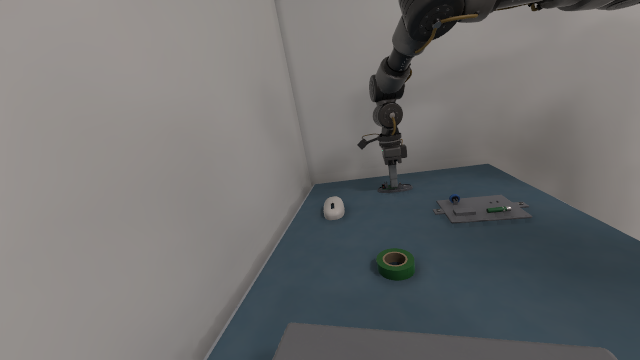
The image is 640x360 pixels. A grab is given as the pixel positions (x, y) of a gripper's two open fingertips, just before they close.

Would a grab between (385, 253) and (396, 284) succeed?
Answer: Yes

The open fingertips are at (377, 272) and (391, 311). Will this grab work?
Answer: No

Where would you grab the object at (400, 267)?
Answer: [[371, 266], [421, 266]]

